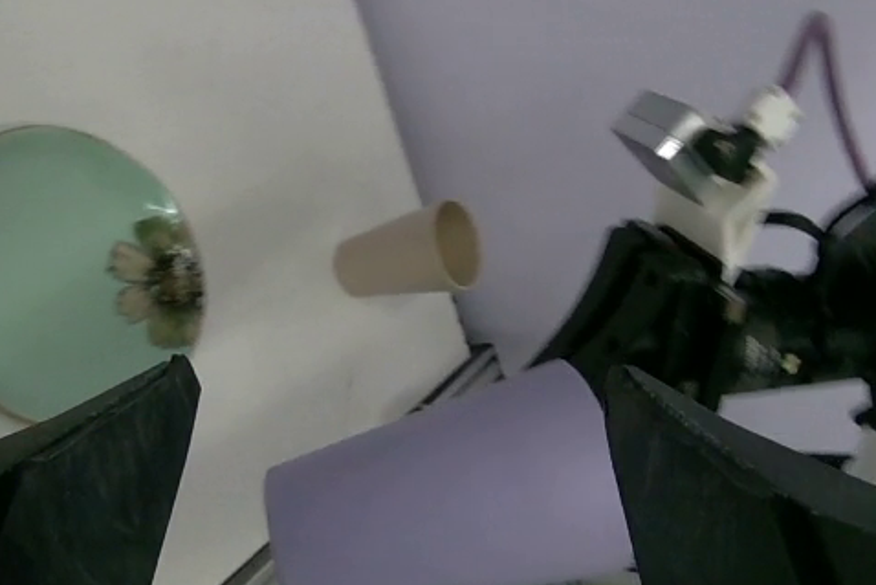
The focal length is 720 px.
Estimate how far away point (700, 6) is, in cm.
71.1
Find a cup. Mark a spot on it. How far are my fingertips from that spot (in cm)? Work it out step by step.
Where the fingertips would meet: at (397, 376), depth ~ 14.9 cm
Cup: at (426, 250), depth ~ 64.7 cm
Forward = object depth - fingertip depth = 64.7 - 14.9 = 49.8 cm
Right of the fingertips ~ 0.6 cm
Down from the fingertips ~ -5.4 cm
Distance = sqrt(forward**2 + right**2 + down**2) = sqrt(49.8**2 + 0.6**2 + (-5.4)**2) = 50.1 cm
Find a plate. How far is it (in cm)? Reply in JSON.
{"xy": [55, 281], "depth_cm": 46.8}
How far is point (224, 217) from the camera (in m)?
0.611
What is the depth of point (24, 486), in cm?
8.8
